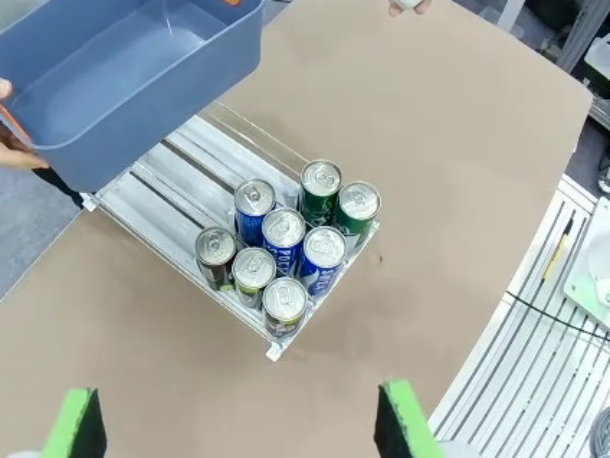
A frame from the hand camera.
Is the blue can at x=322, y=247 down or up from the smooth blue plastic bin at x=141, y=42, going by the image?
a: down
b: up
a
Would the gripper, opening to 10 cm, be too small for the blue can at x=322, y=247?
a: Yes
b: No
b
The smooth blue plastic bin at x=141, y=42 is the destination. Which way should the green can at x=320, y=179 be pushed: left or right?
a: left
b: right
a
The blue can at x=322, y=247 doesn't move. Which way, right or left, does the smooth blue plastic bin at x=141, y=42 need to travel in the image to reach it?
a: left
b: right
b
To place the smooth blue plastic bin at x=141, y=42 at the green can at x=320, y=179, would a person move it down or up in the picture?
a: up
b: down
b
